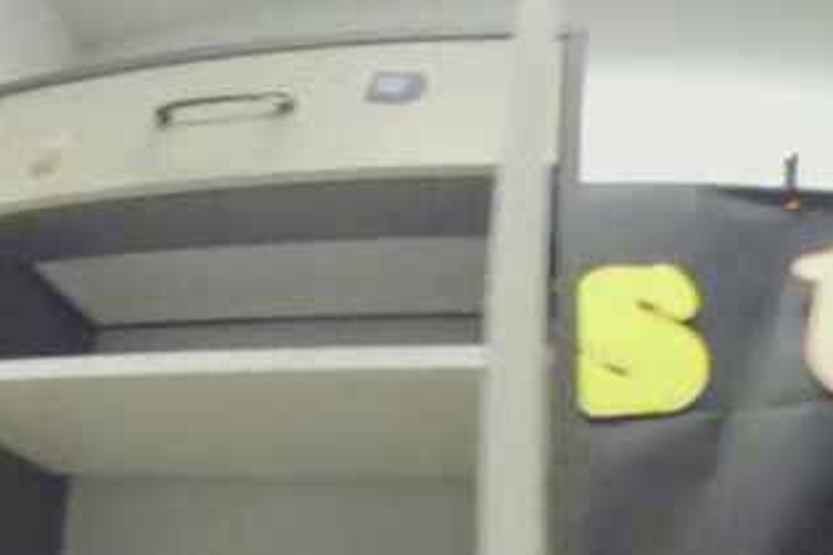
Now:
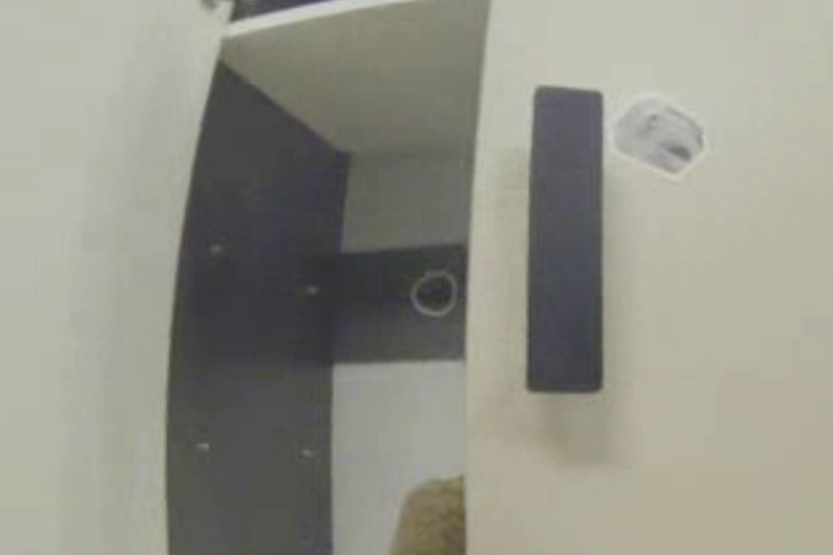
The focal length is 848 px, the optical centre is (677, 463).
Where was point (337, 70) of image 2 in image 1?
[35, 410]
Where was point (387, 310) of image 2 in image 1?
out of view
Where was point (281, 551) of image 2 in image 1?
out of view
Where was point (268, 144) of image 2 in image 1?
out of view
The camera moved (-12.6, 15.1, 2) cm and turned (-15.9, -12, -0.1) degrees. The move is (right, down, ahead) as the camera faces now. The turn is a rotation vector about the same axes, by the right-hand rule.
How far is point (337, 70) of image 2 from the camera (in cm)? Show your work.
Same point in image 1: (35, 410)
Lens distortion: too large to triangulate
Depth by eye ≈ 55.3 cm
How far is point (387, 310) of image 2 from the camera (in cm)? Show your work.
Same point in image 1: out of view, so can't triangulate
Depth by eye ≈ 73.6 cm
